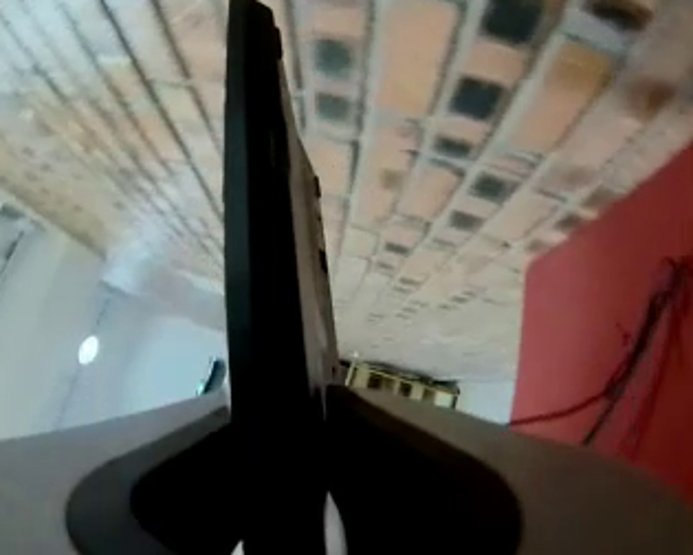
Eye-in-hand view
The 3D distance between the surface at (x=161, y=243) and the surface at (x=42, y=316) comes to 49.9 inches.
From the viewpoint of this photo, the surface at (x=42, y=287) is 55.6 inches away.
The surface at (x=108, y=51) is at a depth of 9.5 inches.
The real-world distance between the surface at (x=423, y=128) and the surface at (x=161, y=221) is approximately 27.5 inches.
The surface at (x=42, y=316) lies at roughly 56.9 inches from the camera.
